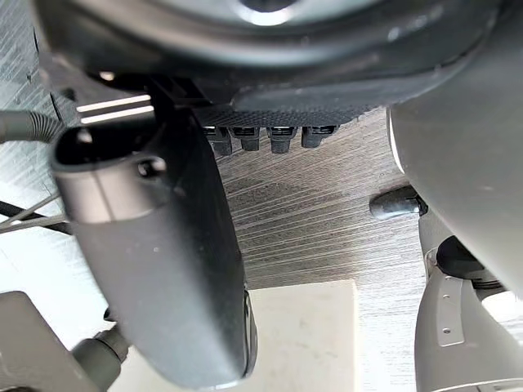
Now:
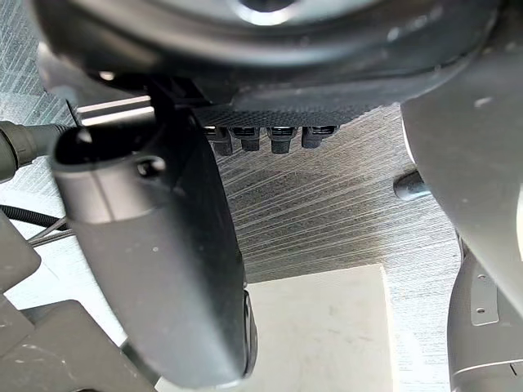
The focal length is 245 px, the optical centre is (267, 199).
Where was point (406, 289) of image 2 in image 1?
[375, 307]
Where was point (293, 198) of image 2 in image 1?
[273, 209]
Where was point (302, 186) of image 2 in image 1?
[283, 197]
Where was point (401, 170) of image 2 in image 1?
[377, 189]
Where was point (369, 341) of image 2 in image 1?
[335, 357]
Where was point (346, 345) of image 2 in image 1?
[313, 359]
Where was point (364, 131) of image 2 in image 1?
[345, 149]
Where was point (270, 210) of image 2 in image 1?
[250, 218]
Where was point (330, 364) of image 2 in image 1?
[295, 379]
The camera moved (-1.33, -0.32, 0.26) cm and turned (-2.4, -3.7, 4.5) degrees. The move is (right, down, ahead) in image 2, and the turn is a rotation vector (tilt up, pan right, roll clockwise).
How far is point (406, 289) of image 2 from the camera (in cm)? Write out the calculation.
Match in image 1: (375, 307)
Lens distortion: small
Without the rotation = (375, 307) rotated by (2.4, 3.7, -4.5) degrees = (400, 289)
Disparity in x = 400 - 406 = -6 px, too small to triangulate
Estimated depth ≈ 84.3 cm
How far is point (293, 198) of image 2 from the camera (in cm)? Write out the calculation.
Match in image 1: (273, 209)
Lens distortion: small
Without the rotation = (273, 209) rotated by (2.4, 3.7, -4.5) degrees = (289, 198)
Disparity in x = 289 - 293 = -4 px, too small to triangulate
Estimated depth ≈ 80.6 cm
